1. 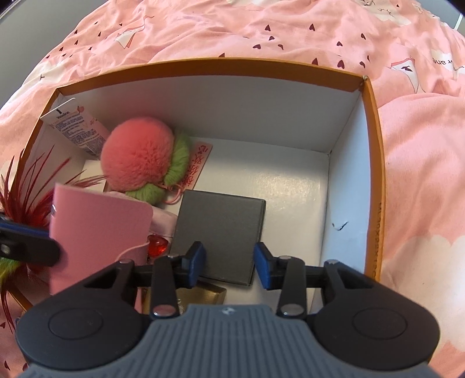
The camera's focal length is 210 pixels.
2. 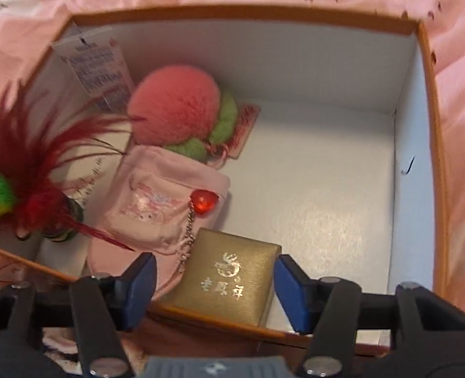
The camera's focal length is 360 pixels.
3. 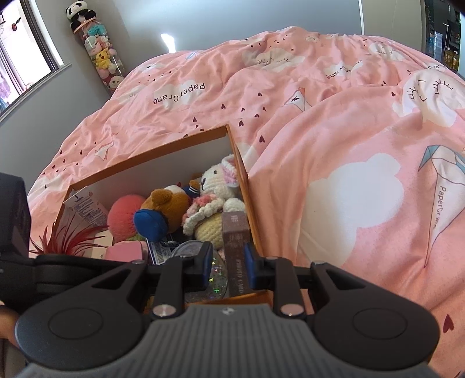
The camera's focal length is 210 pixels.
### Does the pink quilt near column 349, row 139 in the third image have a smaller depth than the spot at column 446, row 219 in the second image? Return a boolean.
False

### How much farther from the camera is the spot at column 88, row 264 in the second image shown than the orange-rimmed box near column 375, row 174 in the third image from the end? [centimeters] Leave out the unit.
16.5

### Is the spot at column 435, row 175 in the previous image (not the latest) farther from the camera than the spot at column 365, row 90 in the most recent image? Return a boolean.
False

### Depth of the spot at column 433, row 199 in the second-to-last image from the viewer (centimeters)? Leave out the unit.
17.9

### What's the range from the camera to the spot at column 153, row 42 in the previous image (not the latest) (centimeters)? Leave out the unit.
29.7

